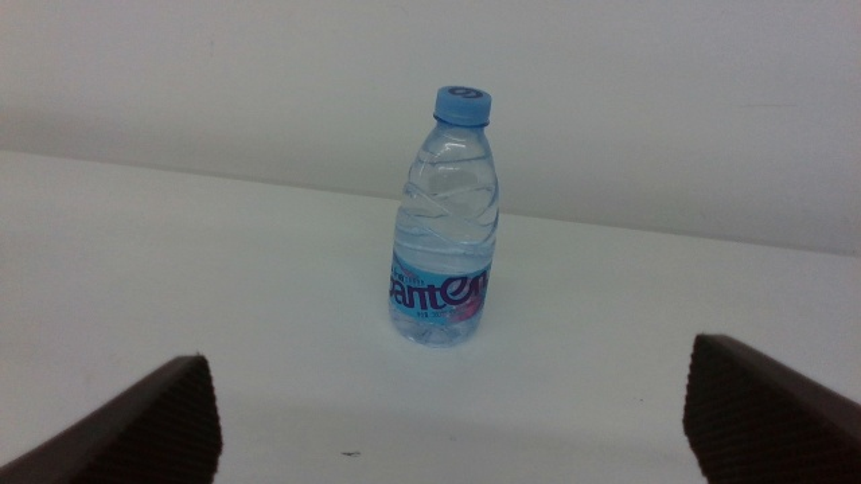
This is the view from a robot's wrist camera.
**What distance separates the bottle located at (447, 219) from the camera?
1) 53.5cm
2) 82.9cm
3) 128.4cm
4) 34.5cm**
4

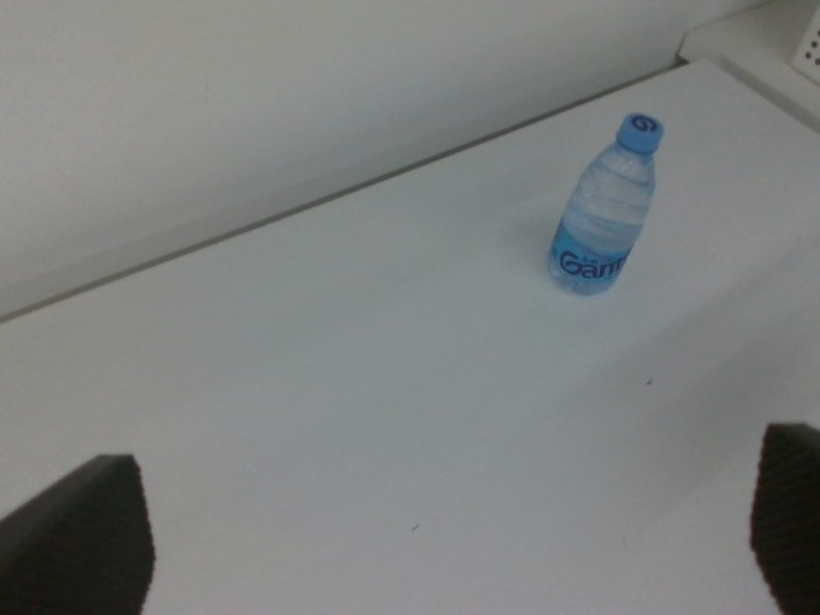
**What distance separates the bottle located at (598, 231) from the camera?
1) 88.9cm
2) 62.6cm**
2

